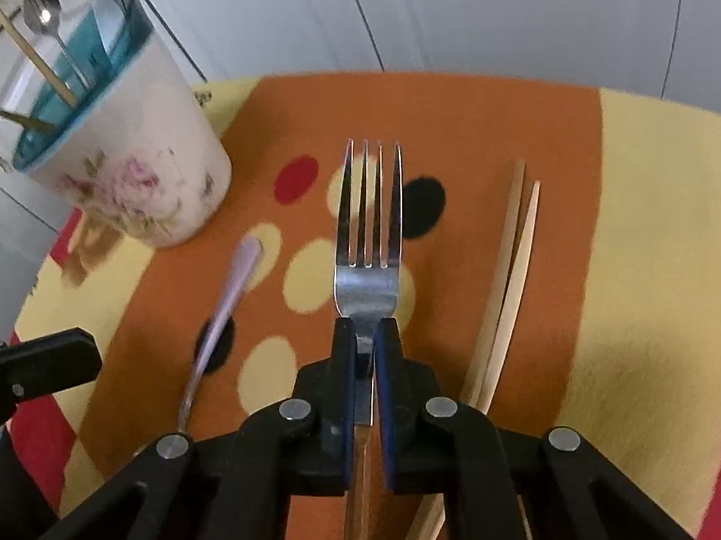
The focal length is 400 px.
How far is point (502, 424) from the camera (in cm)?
13.3
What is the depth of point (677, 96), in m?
0.391
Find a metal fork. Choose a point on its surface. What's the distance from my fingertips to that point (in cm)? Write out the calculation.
Where the fingertips would meet: pixel (359, 339), depth ≈ 12.9 cm
Metal fork: pixel (364, 286), depth ≈ 13.4 cm
Forward = object depth - fingertip depth = 13.4 - 12.9 = 0.5 cm
Right of the fingertips ≈ 0.2 cm
Down from the fingertips ≈ -1.8 cm
Straight-line distance = √(forward² + right² + down²) = √(0.5² + 0.2² + (-1.8)²) = 1.9 cm
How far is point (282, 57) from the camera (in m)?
0.682
